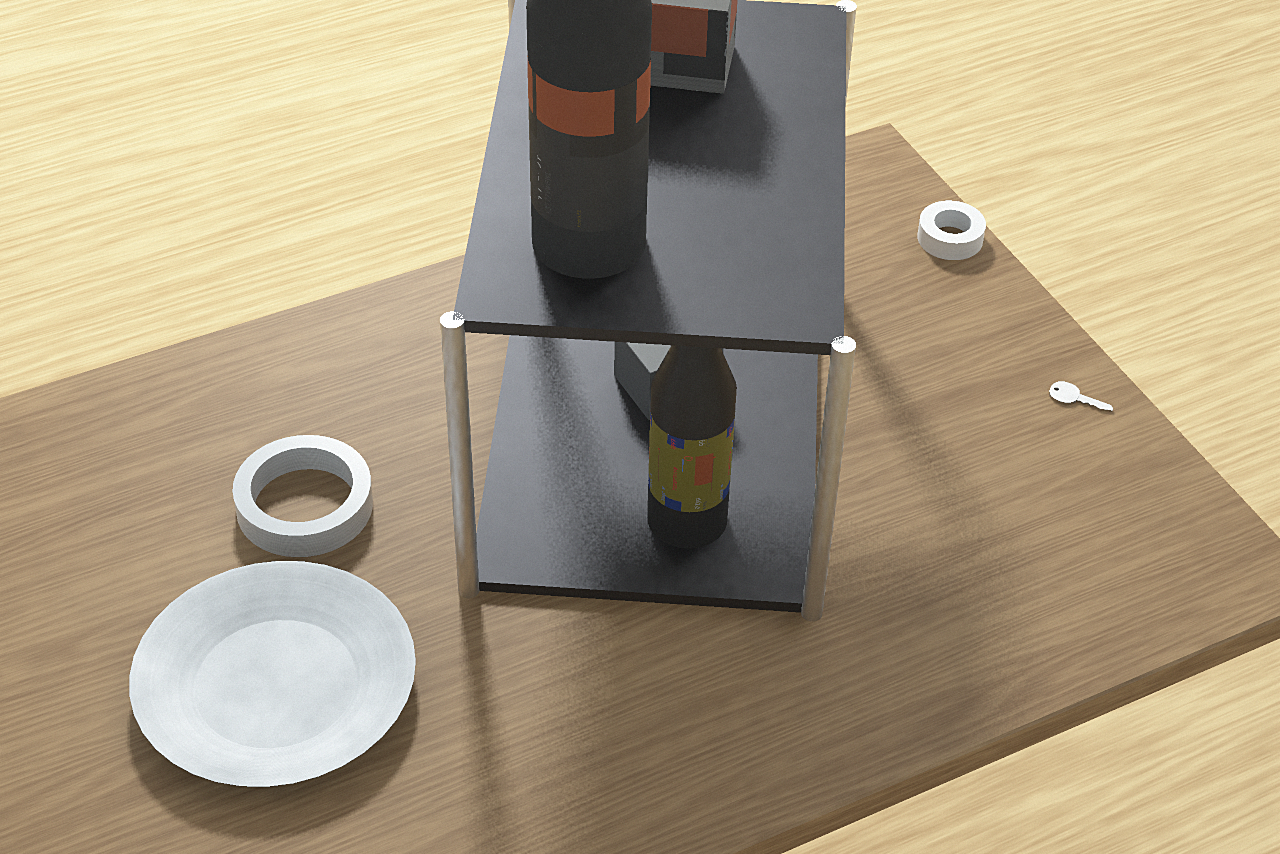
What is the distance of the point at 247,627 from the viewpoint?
151.8 cm

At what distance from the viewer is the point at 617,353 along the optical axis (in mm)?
1672

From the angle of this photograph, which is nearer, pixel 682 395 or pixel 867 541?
pixel 682 395

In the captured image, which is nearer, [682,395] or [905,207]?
[682,395]

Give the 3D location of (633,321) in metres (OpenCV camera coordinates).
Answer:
(-0.004, -0.067, 1.361)

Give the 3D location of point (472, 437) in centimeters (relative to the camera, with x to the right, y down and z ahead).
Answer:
(-13.1, 0.8, 165.9)

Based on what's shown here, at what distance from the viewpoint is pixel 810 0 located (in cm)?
328.6

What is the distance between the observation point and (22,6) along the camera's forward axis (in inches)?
127.47

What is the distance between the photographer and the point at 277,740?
145.0cm

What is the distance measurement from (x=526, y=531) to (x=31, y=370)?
131.2cm

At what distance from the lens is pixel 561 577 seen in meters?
1.548

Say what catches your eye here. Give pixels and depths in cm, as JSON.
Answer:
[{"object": "plate", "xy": [272, 673], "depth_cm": 149.0}, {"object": "key", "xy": [1074, 396], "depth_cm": 169.9}]

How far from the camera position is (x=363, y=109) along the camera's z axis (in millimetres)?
3075

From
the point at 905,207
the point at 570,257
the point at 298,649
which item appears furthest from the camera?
the point at 905,207

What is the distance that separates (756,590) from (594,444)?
0.188 meters

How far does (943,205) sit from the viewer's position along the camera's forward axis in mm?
1837

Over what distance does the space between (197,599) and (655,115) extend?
475 mm

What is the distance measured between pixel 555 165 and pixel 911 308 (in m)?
0.528
